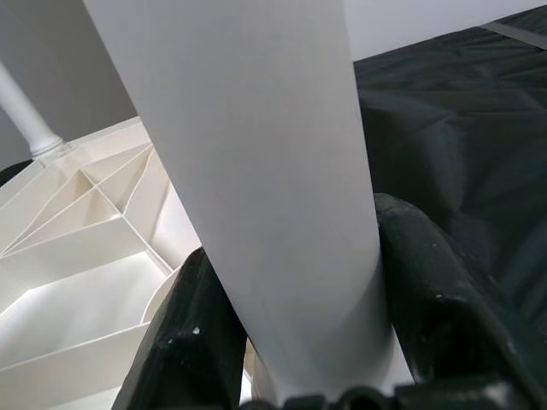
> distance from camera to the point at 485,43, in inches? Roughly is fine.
18 inches
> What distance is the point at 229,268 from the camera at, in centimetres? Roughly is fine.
6 centimetres
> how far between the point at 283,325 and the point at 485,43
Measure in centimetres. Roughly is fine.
55 centimetres
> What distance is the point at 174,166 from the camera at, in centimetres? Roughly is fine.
6 centimetres
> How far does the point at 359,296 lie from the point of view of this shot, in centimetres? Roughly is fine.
6 centimetres
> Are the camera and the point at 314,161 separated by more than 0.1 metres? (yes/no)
no
